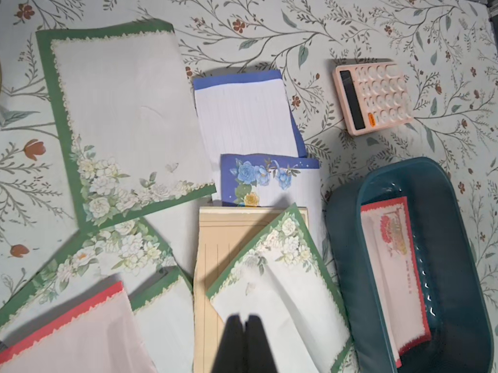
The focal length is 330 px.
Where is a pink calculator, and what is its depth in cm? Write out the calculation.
Position in the image: (370, 85)
Opposite edges: (364, 63), (381, 129)
Size in the image = √((381 - 364)² + (129 - 63)²) = 68 px
Real size ≈ 8.5 cm
Depth = focal length · real size / size in the image = 330 · 8.5 / 68 = 41.2 cm
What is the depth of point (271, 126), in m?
0.361
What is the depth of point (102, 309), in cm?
26.0
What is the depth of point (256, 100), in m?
0.355
